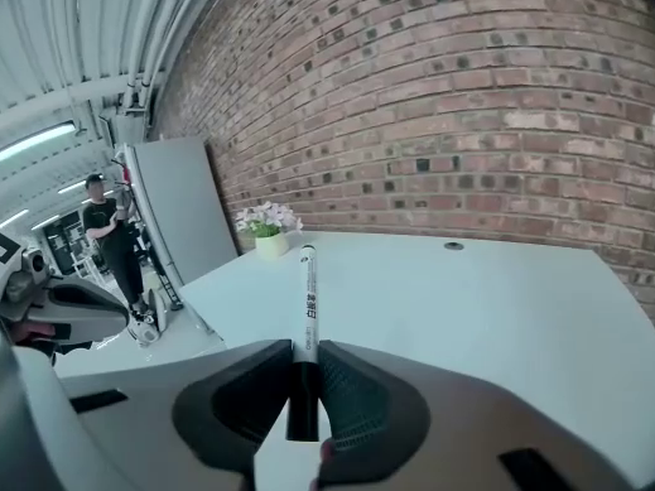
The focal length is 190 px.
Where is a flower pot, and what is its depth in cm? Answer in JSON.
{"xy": [268, 246], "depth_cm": 70.1}
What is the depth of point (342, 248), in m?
0.666
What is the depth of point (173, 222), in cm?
117.3
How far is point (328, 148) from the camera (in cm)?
72.5
